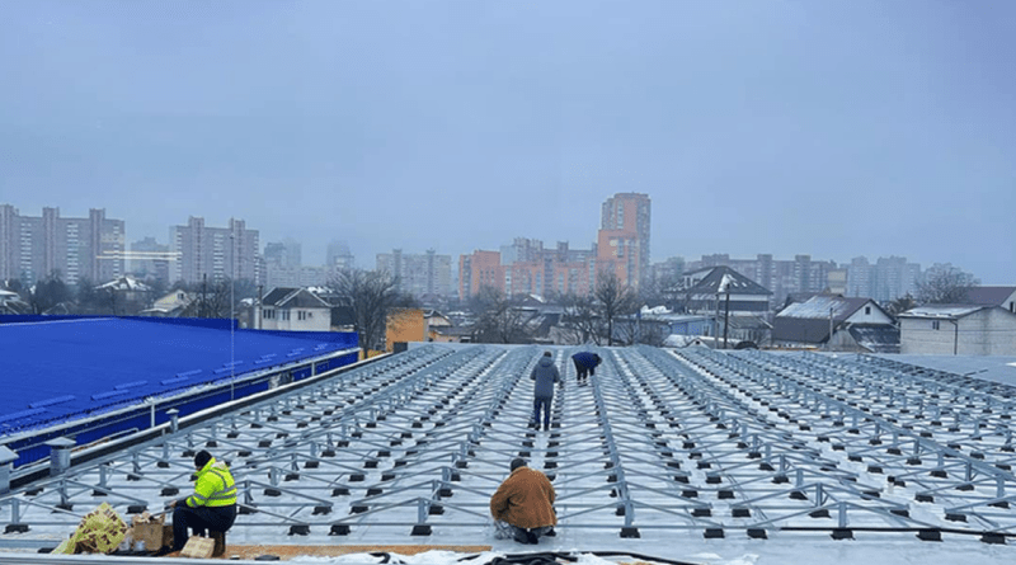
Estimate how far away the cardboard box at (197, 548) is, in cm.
686.3
